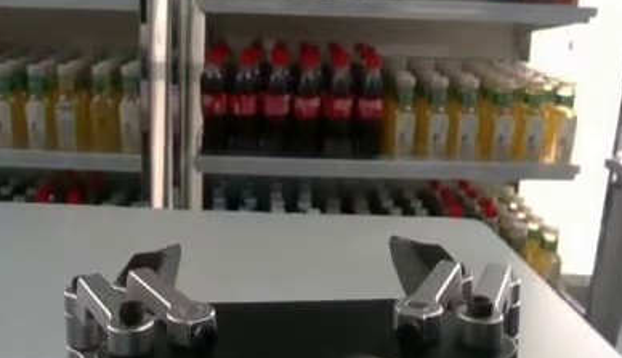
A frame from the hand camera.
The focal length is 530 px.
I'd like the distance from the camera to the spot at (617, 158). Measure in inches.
42.8 inches
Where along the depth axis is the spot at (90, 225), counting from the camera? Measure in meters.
0.619 meters
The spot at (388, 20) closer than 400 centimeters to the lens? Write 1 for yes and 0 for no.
1
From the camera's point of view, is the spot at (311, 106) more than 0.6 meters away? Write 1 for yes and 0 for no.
1
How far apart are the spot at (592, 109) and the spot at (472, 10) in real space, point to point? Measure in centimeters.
75.3 centimeters
